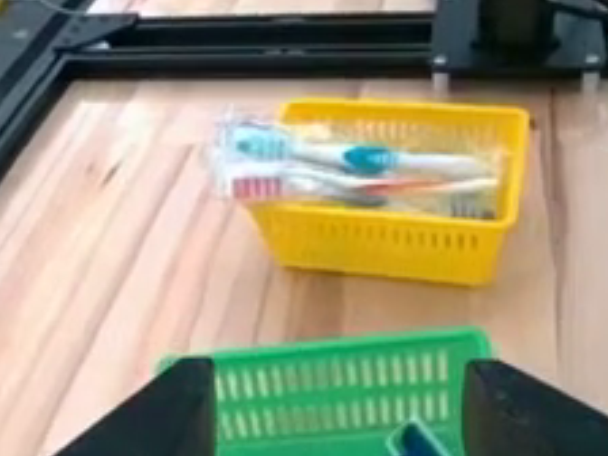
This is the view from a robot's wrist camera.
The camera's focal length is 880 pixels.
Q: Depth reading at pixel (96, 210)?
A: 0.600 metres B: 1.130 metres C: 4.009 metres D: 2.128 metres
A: A
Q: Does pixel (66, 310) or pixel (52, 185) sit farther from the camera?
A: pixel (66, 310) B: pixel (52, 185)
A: B
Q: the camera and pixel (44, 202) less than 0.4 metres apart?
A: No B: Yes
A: A
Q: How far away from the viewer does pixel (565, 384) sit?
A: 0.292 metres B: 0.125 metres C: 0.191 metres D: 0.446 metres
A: D
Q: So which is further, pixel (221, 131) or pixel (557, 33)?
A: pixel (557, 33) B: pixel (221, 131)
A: A
